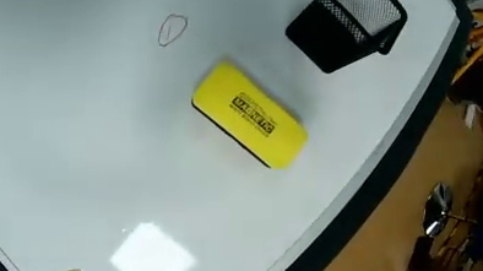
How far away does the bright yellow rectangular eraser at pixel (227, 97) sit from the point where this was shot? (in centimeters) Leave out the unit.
22.5
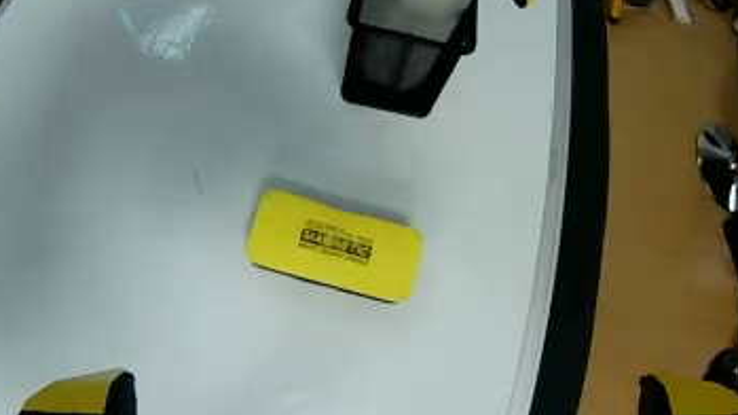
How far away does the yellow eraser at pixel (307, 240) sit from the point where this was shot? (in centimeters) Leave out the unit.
27.5
